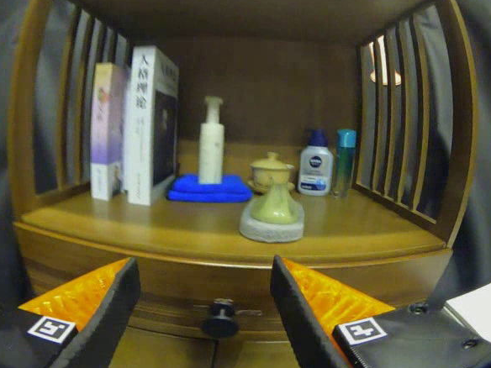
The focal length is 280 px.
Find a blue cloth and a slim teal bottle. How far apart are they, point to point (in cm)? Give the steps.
Blue cloth: at (230, 191), depth: about 43.4 cm
Slim teal bottle: at (346, 135), depth: about 44.8 cm
Difference across the image: about 23.4 cm
Depth difference = 44.8 - 43.4 = 1.4 cm
Straight-line distance = sqrt(difference across the image^2 + depth difference^2) = sqrt(23.4^2 + 1.4^2) = 23.4 cm
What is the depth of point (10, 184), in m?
0.273
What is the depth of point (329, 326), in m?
0.074
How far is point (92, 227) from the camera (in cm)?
28.8
